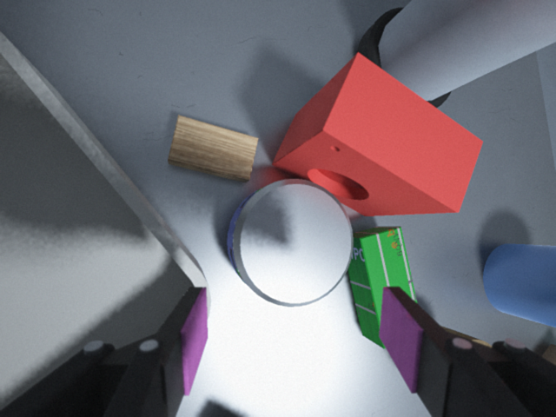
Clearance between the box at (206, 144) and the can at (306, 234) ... 9 millimeters
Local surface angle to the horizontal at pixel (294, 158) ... 90°
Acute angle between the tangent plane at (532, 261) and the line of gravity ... 1°
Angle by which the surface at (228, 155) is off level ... 0°
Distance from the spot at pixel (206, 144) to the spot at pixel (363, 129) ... 104 millimeters
